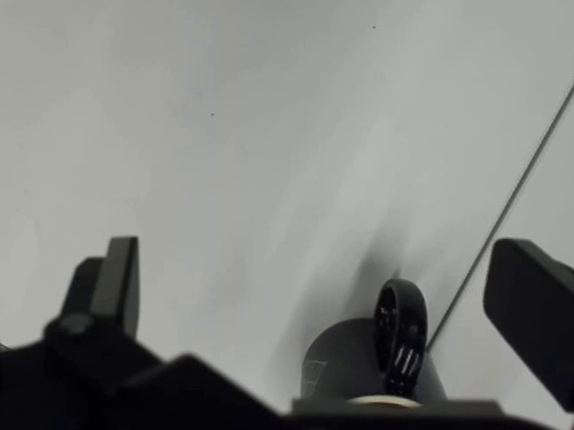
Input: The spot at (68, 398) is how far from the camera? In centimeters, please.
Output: 10.9 cm
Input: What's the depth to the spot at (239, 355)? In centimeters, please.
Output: 44.3 cm
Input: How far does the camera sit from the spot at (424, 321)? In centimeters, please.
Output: 35.5 cm
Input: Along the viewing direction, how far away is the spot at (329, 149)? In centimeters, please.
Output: 40.5 cm
